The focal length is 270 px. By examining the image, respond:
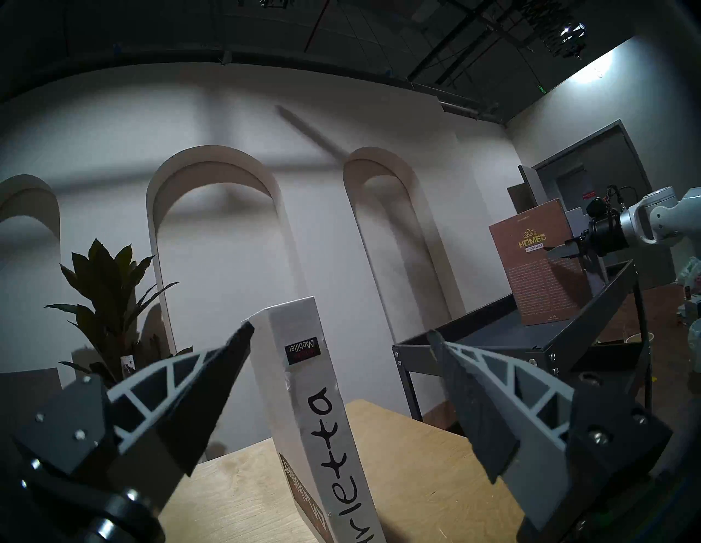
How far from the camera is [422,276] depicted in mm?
2313

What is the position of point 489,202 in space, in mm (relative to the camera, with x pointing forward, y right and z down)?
(3088, 1772, -807)

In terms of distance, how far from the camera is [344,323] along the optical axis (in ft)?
5.527

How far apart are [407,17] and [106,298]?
5082 millimetres

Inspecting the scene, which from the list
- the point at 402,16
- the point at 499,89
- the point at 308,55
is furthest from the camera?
the point at 499,89

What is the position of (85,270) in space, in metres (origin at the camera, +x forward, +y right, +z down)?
(0.894, -1.025, 0.005)

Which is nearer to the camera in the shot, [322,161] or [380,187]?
[322,161]

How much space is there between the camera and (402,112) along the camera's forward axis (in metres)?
2.505

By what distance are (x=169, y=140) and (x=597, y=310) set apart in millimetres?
2059

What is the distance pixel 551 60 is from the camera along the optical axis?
3825 millimetres

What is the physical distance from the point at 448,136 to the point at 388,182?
3.278 feet

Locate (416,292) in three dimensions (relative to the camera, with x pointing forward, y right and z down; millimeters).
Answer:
(2242, 622, 193)

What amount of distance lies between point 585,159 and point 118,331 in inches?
197.29

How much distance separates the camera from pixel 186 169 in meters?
1.679

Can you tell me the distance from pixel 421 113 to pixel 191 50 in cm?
219.3

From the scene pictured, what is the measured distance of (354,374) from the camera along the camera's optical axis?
64.31 inches

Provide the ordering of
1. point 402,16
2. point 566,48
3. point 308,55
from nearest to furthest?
point 566,48 < point 308,55 < point 402,16

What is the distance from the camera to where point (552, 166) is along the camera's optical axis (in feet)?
15.656

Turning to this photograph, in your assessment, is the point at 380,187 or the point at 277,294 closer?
the point at 277,294

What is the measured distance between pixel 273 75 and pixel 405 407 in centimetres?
267.0

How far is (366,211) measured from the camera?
223.7 centimetres

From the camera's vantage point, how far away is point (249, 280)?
1.686 metres
